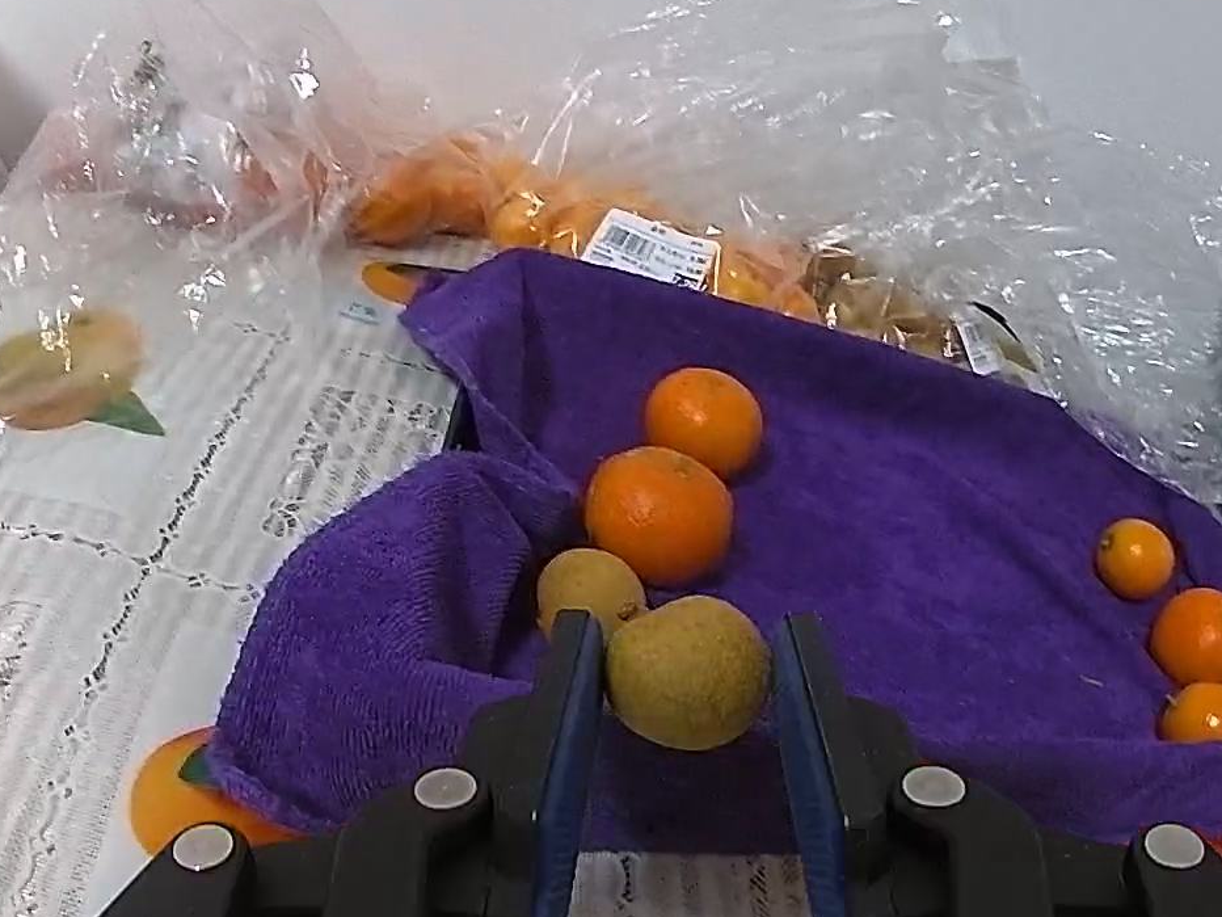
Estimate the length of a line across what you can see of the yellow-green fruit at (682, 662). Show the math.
Real size ≈ 2.2 cm
Edges: (658, 609), (720, 745)
Apparent size = √((720 − 658)² + (745 − 609)²) = 149 px
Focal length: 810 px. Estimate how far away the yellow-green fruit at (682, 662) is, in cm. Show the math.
Distance = focal length × real size / apparent size = 810 × 2.2 / 149 = 12.0 cm
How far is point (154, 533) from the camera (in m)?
0.177
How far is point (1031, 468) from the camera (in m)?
0.353
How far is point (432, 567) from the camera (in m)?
0.159
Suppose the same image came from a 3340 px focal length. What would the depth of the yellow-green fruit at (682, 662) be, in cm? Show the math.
Distance = focal length × real size / apparent size = 3340 × 2.2 / 149 = 49.3 cm
